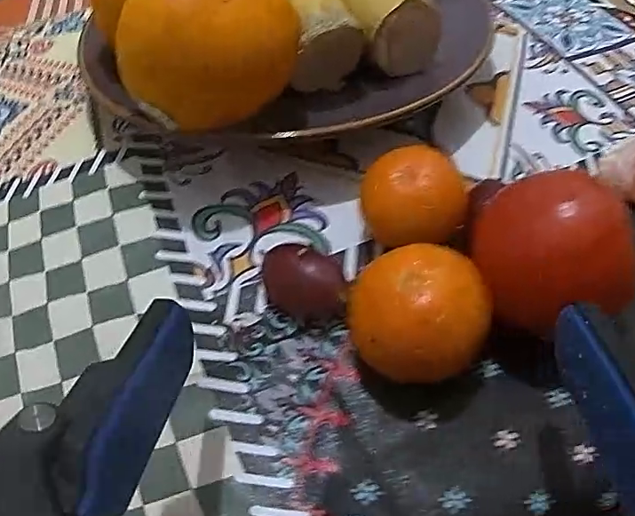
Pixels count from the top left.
How far back from the lens is the spot at x=143, y=297, in cm?
=> 17.2
How far back from the lens is the spot at x=409, y=52, in cm?
=> 21.4
How far back from the lens is the spot at x=417, y=133, in cm?
=> 21.4
